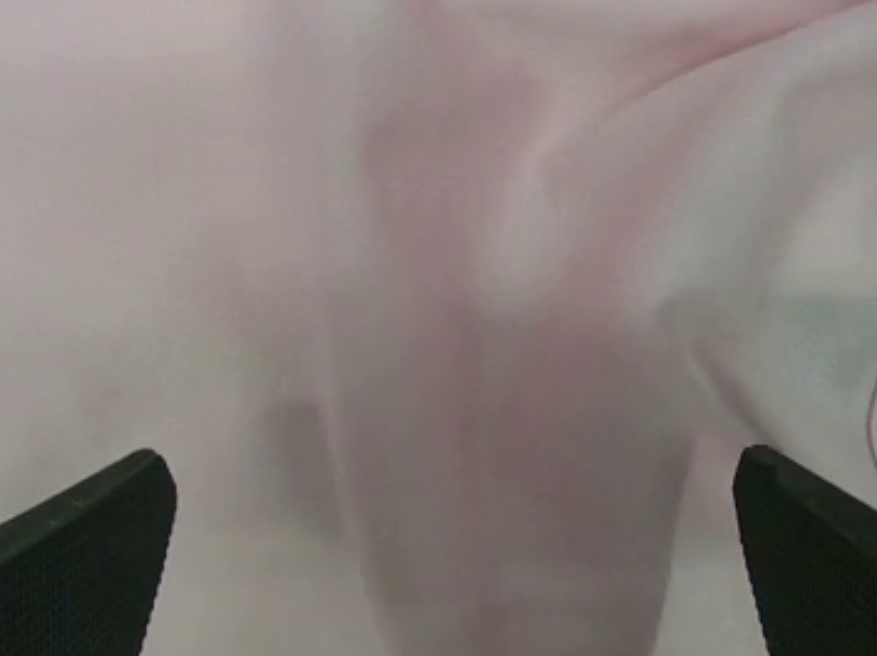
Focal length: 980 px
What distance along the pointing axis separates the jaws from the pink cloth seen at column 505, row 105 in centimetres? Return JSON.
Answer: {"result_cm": 5.7}
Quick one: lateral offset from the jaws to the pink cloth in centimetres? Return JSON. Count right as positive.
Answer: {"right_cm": 1.0}
